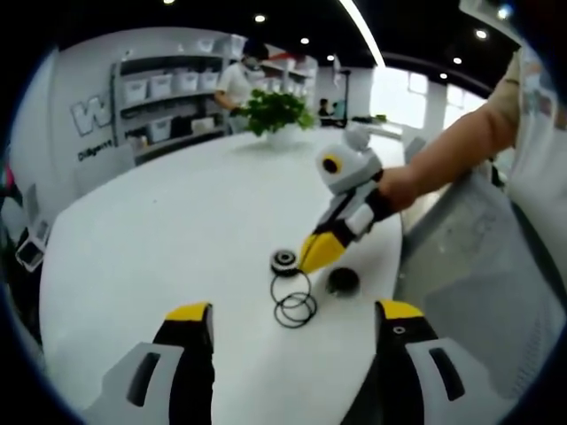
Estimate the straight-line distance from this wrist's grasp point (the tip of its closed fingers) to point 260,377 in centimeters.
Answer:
11.3

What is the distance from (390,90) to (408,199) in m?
5.20

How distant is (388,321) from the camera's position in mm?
78

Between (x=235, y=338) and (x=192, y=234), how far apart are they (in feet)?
0.73

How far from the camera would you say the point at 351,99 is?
13.249 ft

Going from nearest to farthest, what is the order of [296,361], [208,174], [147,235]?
[296,361], [147,235], [208,174]

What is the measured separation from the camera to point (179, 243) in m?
0.30

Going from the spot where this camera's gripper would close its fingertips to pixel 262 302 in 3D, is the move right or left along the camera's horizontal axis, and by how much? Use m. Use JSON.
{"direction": "left", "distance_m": 0.038}

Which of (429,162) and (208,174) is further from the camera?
(208,174)

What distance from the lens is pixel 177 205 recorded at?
1.363 feet

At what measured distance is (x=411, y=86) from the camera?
3184 mm

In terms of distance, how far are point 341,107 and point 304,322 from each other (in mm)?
2257

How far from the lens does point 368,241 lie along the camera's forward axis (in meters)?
0.32

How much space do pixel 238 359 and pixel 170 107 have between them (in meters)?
2.81

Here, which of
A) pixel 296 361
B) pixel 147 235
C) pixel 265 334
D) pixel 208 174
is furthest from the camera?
pixel 208 174

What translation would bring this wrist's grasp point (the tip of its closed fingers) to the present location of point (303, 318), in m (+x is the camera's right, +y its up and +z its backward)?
(0.013, -0.063, -0.088)

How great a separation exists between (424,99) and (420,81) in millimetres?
517

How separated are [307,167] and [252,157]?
0.26 m

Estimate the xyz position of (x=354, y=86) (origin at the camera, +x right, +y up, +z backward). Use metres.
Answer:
(1.692, 3.436, -3.843)

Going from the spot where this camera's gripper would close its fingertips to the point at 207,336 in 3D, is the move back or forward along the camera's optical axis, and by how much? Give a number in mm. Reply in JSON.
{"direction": "back", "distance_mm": 35}

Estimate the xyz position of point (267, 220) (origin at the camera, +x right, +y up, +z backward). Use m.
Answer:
(-0.046, -0.005, -0.374)

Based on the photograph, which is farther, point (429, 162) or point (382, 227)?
point (382, 227)

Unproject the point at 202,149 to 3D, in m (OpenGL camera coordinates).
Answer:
(-0.502, 0.393, -0.948)

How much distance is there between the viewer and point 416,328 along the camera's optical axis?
0.215 feet

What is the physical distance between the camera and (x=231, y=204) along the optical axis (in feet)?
1.39

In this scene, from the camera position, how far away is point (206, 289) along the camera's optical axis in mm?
231
